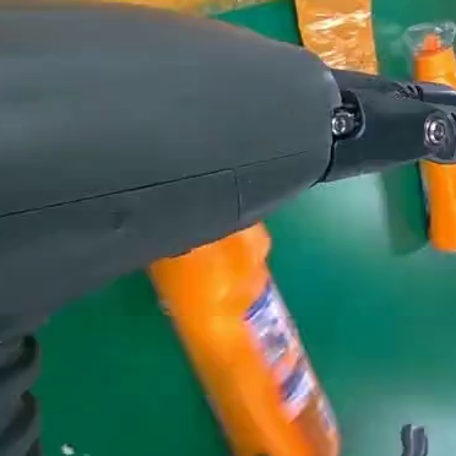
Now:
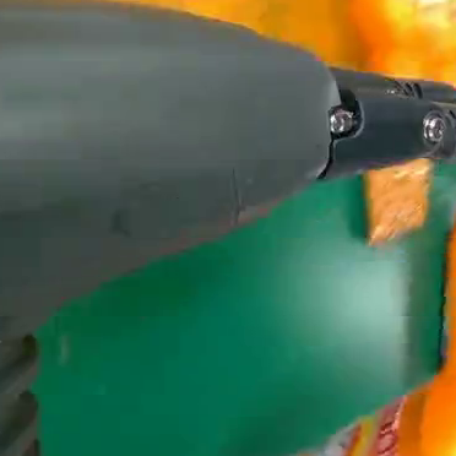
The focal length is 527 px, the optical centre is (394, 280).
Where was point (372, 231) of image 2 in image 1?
hidden
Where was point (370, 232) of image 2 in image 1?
hidden
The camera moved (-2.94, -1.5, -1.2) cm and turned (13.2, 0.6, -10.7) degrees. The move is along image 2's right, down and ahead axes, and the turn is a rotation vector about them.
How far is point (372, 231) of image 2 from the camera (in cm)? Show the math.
Same point in image 1: hidden, so can't triangulate
Depth by eye ≈ 52.2 cm
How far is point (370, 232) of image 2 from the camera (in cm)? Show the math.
Same point in image 1: hidden, so can't triangulate
Depth by eye ≈ 52.2 cm
